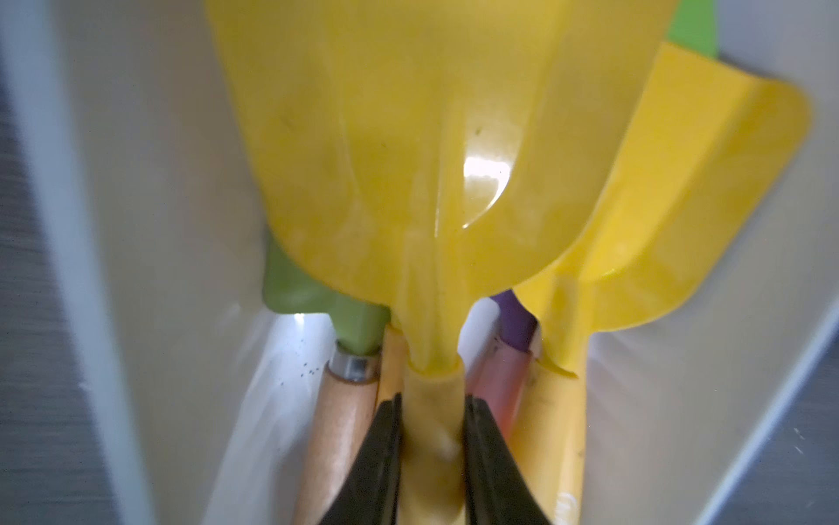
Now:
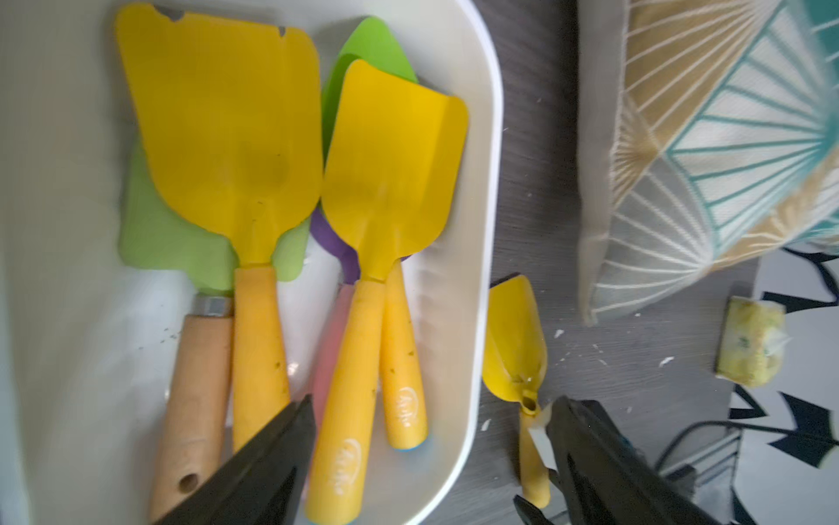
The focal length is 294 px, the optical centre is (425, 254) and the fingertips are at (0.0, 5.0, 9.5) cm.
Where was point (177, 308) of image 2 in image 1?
[317, 344]
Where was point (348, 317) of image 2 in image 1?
[516, 406]
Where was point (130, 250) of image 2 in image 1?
[274, 295]
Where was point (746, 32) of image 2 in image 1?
out of view
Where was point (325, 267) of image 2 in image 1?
[480, 309]
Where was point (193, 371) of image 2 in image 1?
[334, 440]
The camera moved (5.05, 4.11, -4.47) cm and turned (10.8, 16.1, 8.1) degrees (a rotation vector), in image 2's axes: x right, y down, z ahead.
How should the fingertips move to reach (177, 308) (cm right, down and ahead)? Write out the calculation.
Same point in image 1: (317, 344)
Lens distortion: small
With the camera's turn undone = (317, 344) rotated by (-10.8, -16.1, -8.1) degrees = (216, 457)
Shift in y = 457 − 308 = 149 px
Pixels from centre = 457 − 254 = 203 px
Depth = (focal length × move down − pixels from centre × move ahead) ÷ shift = (294 × 4.11 − 203 × (-4.47)) ÷ 149 = (1208.34 − (-907.41)) ÷ 149 = 2115.75 ÷ 149 = 14.2 cm
Right of the camera = (x − centre x) × depth ÷ focal length = (177 − 425) × 14.2 ÷ 294 = -12.0 cm
Down from the camera = (y − centre y) × depth ÷ focal length = (308 − 254) × 14.2 ÷ 294 = 2.6 cm
From the fingertips = (right, down, depth) − fingertips = (-12.0, 2.6, 14.2) − (0.0, 5.0, 9.5) = (-12.0, -2.4, 4.7) cm
Between the fingers? no
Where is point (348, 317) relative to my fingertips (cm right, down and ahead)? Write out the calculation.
Same point in image 1: (516, 406)
Lens distortion: small
With the camera's turn undone = (516, 406) rotated by (-10.8, -16.1, -8.1) degrees = (462, 463)
Shift in y = 463 − 317 = 146 px
Pixels from centre = 463 − 254 = 209 px
Depth = (focal length × move down − pixels from centre × move ahead) ÷ shift = (294 × 4.11 − 209 × (-4.47)) ÷ 146 = (1208.34 − (-934.23)) ÷ 146 = 2142.57 ÷ 146 = 14.7 cm
Right of the camera ≈ -3.9 cm
Down from the camera ≈ 3.0 cm
From the fingertips = (right, down, depth) − fingertips = (-3.9, 3.0, 14.7) − (0.0, 5.0, 9.5) = (-3.9, -2.0, 5.2) cm
Between the fingers? no
